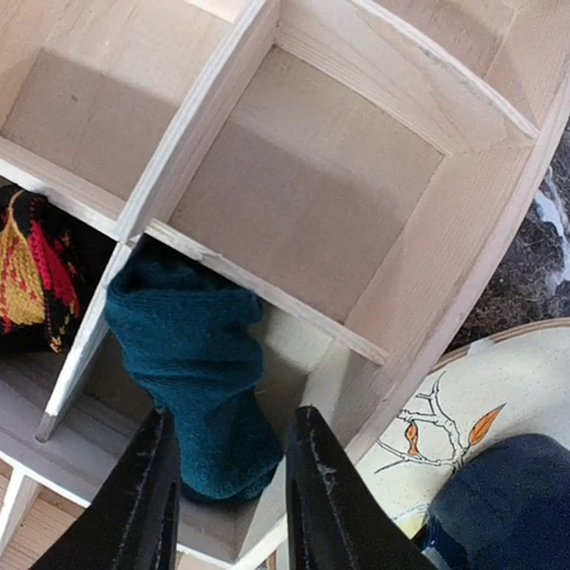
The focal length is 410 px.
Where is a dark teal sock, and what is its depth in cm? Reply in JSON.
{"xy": [178, 320], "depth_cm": 9.4}
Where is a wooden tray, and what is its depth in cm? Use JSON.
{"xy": [344, 154], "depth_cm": 13.0}
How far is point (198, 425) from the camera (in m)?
0.108
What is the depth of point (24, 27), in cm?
10.8
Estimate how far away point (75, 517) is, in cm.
16.9
